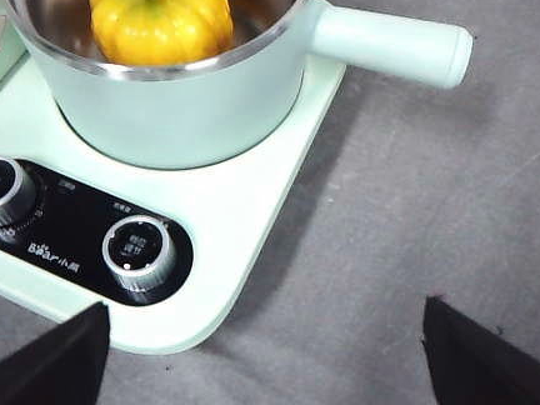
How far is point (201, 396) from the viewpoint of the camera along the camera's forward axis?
0.315 m

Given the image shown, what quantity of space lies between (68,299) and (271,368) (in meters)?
0.118

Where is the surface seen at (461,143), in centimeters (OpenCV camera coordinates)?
(13.4, -4.2, 39.4)

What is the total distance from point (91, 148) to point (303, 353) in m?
0.170

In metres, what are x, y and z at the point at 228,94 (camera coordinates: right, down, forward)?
(-0.020, -0.052, 0.268)

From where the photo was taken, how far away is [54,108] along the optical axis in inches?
13.21

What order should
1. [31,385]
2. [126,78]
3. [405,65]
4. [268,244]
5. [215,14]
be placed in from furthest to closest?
[268,244] → [215,14] → [405,65] → [126,78] → [31,385]

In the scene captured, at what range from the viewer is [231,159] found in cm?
32.1

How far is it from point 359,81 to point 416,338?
0.624 ft

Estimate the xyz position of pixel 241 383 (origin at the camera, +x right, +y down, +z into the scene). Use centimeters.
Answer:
(-1.6, 10.1, 31.9)

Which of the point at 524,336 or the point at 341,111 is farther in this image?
the point at 341,111

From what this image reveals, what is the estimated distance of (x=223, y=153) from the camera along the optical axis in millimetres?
315

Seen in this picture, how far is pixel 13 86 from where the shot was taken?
1.116 ft

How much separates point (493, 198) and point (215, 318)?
0.206 meters

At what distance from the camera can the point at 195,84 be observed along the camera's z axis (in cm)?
25.3

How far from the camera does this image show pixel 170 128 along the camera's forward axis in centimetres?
28.2

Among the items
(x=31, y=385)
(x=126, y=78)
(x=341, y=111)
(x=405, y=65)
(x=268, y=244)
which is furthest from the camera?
(x=341, y=111)

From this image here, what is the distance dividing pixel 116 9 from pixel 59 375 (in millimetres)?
253

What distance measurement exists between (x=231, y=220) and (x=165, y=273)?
46 mm

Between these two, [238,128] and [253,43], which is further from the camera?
[238,128]

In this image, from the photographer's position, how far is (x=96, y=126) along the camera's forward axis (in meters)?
0.296

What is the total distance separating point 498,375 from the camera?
0.089 meters

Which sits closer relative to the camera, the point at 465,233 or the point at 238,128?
the point at 238,128
